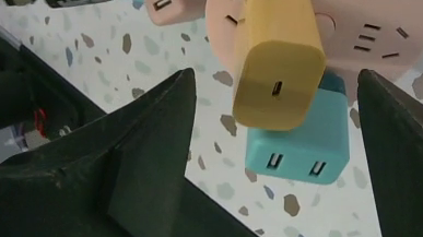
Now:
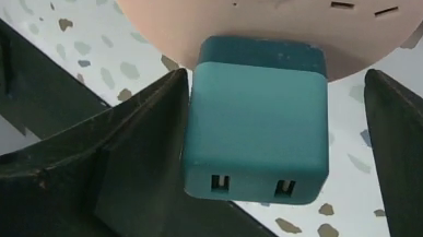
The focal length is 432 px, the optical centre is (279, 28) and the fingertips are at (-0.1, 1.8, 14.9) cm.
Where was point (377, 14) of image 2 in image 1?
[384, 57]
